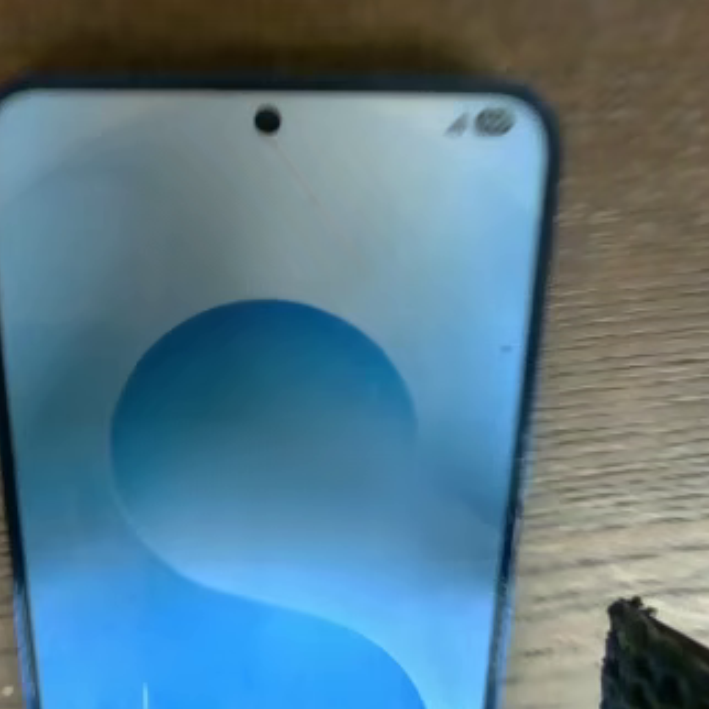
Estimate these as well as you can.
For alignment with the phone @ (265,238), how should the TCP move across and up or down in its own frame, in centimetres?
Left 0.1 centimetres; up 4.8 centimetres.
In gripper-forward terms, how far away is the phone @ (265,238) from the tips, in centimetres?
2.6 centimetres.
